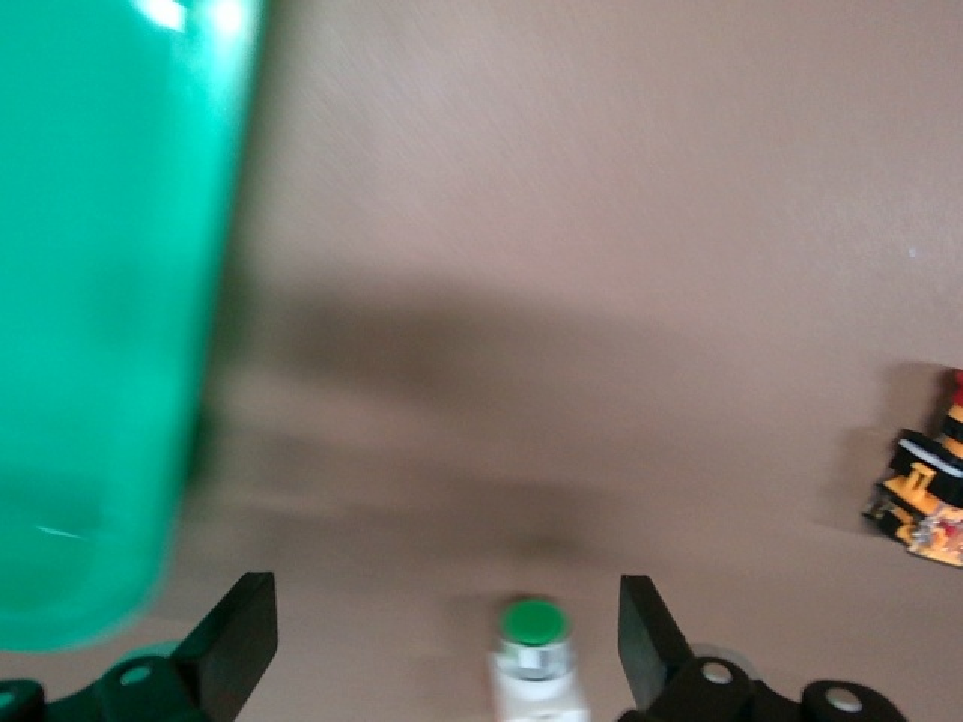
Under 11 cm from my fingertips to the green tray located at (125, 91)? Yes or no? no
